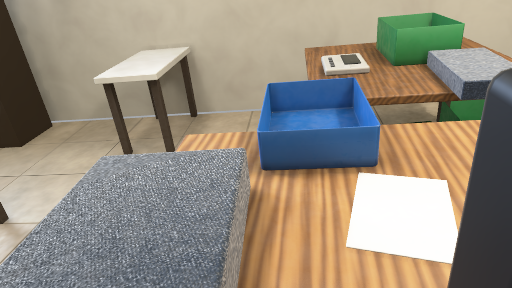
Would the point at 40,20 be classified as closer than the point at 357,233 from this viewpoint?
No

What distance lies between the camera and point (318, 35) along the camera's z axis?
3.30 m

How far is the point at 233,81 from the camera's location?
3.59 metres

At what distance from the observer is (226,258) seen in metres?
0.58

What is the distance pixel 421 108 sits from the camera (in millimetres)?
3285

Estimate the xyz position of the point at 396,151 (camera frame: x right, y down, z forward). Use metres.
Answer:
(0.429, 0.023, 1.076)

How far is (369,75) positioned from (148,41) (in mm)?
2327

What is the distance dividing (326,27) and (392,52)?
123.2cm

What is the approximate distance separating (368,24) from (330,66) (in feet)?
4.52

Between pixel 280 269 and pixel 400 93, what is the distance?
132.3 cm

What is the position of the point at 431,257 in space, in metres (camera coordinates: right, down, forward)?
(0.343, 0.222, 0.689)

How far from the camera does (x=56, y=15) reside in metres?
3.45

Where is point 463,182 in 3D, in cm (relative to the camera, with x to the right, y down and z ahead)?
(53.2, 9.9, 90.2)

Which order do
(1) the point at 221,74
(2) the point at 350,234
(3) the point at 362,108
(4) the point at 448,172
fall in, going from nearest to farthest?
(2) the point at 350,234, (4) the point at 448,172, (3) the point at 362,108, (1) the point at 221,74

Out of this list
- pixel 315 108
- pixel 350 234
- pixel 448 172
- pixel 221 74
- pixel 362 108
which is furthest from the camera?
pixel 221 74

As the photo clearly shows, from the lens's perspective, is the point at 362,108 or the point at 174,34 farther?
the point at 174,34

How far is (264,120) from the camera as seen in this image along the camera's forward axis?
3.858 feet

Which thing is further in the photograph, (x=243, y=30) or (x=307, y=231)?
(x=243, y=30)

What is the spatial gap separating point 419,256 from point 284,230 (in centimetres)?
28.2

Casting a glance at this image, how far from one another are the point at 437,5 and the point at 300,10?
3.916 feet

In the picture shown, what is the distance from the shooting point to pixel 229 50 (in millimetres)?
3446

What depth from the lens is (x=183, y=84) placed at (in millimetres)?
3653

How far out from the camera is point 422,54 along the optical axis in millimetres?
2106
